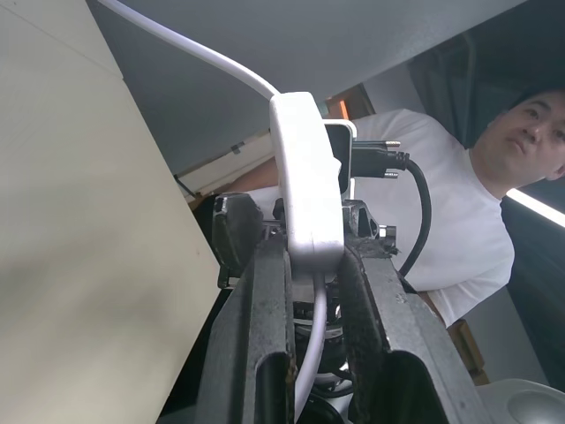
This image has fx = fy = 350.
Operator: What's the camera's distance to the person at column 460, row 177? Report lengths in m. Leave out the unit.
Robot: 0.765
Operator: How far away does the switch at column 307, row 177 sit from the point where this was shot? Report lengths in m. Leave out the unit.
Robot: 0.096
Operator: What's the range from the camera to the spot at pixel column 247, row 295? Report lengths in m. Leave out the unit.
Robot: 0.071
